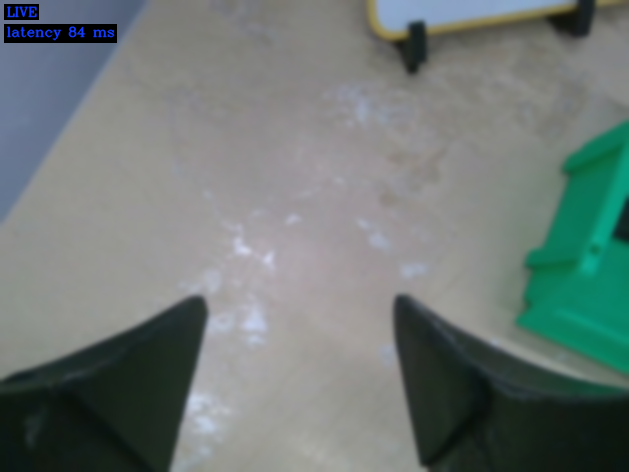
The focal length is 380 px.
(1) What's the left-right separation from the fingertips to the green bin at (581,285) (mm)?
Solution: Approximately 176 millimetres to the right.
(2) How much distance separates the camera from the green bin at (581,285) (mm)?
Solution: It's roughly 241 millimetres from the lens.
